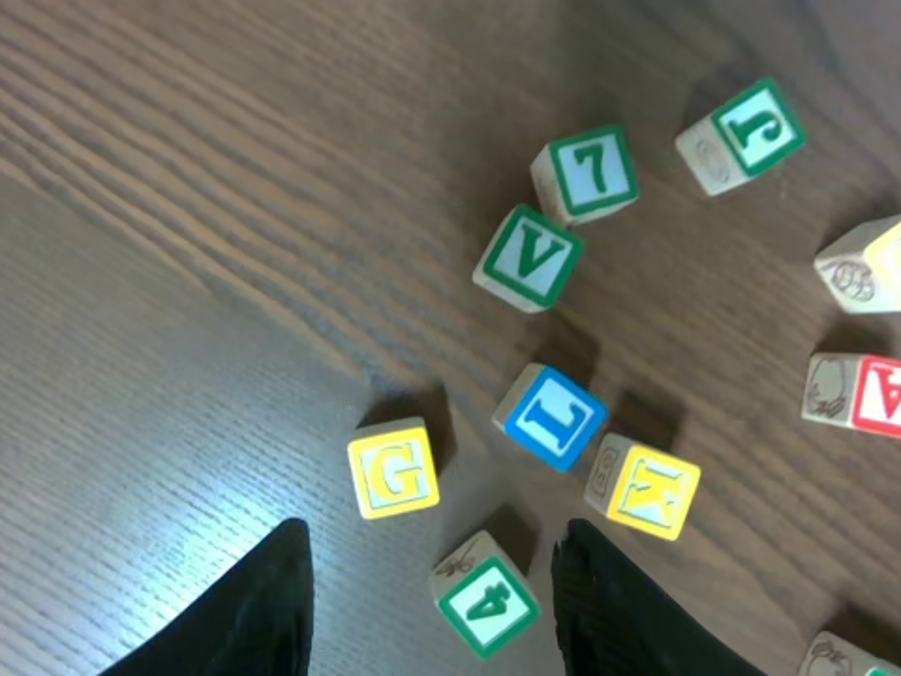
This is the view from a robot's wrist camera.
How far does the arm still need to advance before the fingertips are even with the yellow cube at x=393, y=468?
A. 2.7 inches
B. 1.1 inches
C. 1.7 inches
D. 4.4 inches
D

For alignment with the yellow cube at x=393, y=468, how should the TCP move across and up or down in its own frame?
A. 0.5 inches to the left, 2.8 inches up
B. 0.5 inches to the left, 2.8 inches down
B

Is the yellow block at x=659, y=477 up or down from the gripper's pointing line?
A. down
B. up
A

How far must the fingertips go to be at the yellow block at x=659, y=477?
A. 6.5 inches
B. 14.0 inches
A

